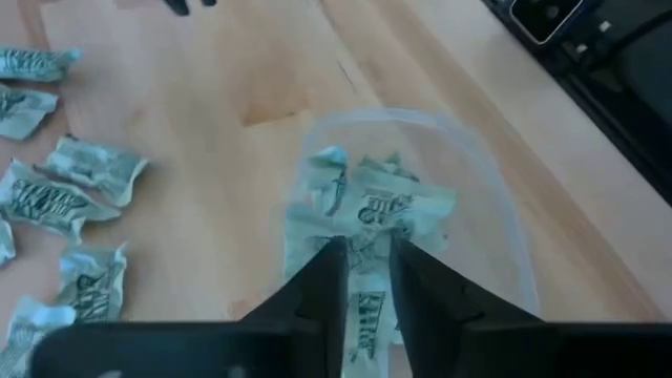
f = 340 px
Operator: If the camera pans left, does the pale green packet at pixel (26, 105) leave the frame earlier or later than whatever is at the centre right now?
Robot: later
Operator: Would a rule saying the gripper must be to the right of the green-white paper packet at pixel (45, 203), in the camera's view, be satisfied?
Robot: yes
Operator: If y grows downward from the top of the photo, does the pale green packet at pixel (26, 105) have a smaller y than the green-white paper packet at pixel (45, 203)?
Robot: yes
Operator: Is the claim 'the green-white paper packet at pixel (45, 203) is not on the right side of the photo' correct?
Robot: yes
